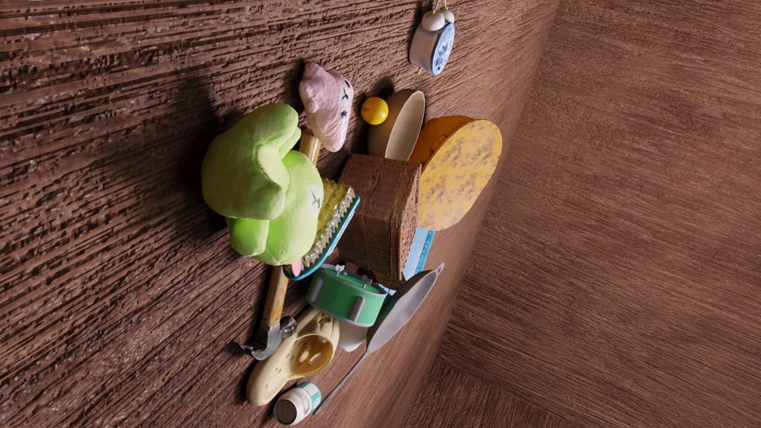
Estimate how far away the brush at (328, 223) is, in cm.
68.3
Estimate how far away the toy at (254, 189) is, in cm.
54.8
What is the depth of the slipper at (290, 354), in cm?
89.4
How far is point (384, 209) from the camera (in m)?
0.808
